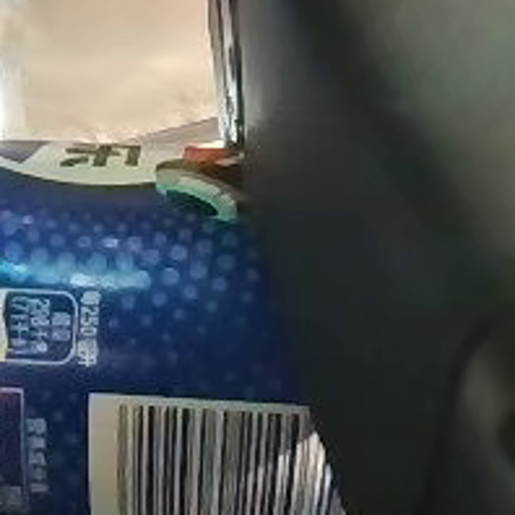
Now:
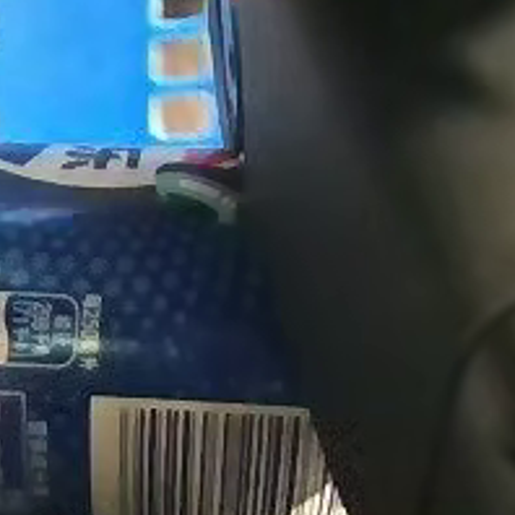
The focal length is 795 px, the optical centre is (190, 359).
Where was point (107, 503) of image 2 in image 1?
moved
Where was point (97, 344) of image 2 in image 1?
moved
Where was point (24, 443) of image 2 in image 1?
moved
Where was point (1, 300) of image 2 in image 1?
moved
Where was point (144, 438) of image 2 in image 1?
moved
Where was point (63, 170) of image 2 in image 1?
on the gripper
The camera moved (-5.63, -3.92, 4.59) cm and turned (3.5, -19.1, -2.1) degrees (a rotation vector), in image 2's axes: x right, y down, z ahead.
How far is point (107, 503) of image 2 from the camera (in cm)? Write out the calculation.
Match in image 1: it moved, so can't triangulate
Depth: about 7.6 cm
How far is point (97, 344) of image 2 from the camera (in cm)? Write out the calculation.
Match in image 1: it moved, so can't triangulate
Depth: about 7.2 cm
